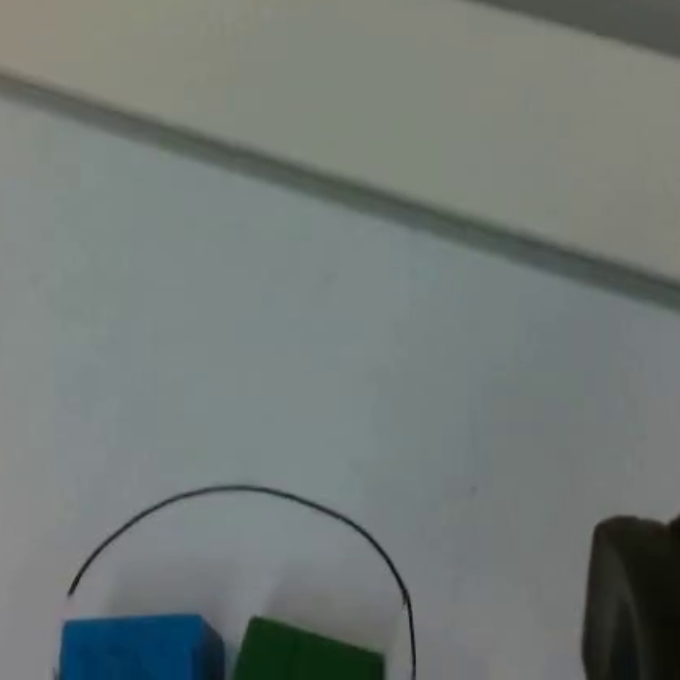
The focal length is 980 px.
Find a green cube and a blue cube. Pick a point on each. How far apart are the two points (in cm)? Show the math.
Green cube: at (277, 651), depth ≈ 33.8 cm
Blue cube: at (152, 646), depth ≈ 34.4 cm
Offset across the image ≈ 4.4 cm
Depth offset = 34.4 − 33.8 = 0.6 cm
Total distance = √(offset across the image² + depth offset²) = √(4.4² + 0.6²) = 4.4 cm
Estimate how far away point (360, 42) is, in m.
0.523
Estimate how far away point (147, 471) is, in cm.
42.9
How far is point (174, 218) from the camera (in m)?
0.485
